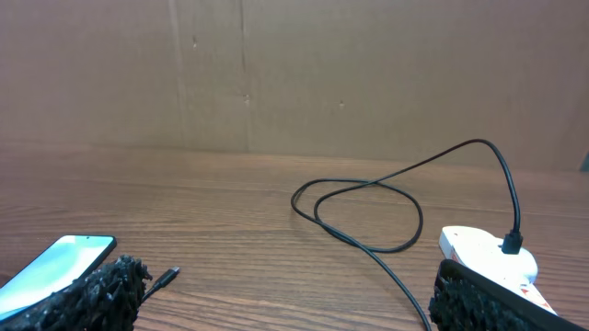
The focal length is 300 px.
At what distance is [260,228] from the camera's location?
0.413 meters

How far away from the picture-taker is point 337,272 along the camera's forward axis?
34.1 centimetres

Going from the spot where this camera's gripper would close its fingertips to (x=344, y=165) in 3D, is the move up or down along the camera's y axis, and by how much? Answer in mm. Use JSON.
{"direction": "up", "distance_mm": 33}

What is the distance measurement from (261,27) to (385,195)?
0.374 meters

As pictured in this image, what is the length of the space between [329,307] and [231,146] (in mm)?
434

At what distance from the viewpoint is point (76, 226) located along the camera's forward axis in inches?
16.42

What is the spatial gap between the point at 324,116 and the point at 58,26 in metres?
0.567

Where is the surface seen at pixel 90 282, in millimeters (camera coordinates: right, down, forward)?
(-49, 29, 72)

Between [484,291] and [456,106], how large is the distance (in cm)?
57.1

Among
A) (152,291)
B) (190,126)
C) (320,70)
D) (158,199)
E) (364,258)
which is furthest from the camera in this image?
(190,126)

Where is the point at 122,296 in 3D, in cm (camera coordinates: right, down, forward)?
(-4.7, 3.7, 8.3)

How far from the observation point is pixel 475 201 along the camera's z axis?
473 mm

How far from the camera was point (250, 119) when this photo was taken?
0.624m

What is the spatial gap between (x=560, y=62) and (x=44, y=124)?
1.062 meters

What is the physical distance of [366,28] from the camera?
52.8 centimetres

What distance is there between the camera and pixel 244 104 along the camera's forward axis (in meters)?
0.612

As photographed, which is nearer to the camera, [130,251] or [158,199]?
[130,251]

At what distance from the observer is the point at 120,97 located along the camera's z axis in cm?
64.2

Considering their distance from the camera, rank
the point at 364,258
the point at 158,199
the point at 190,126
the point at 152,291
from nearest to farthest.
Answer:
the point at 152,291, the point at 364,258, the point at 158,199, the point at 190,126

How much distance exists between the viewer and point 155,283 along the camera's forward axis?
12.73 inches

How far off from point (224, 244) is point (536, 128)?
0.597 metres

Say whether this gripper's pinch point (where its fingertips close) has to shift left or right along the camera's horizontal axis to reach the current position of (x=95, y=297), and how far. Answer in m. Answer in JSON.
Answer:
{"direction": "left", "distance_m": 0.047}

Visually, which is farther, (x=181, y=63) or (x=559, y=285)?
(x=181, y=63)

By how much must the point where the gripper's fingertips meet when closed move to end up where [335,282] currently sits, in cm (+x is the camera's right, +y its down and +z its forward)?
(4.8, 9.5, 23.2)

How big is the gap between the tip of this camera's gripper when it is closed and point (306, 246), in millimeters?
294

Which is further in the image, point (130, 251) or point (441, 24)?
point (441, 24)

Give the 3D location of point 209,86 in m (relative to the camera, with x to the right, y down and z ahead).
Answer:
(-0.168, -0.158, 0.607)
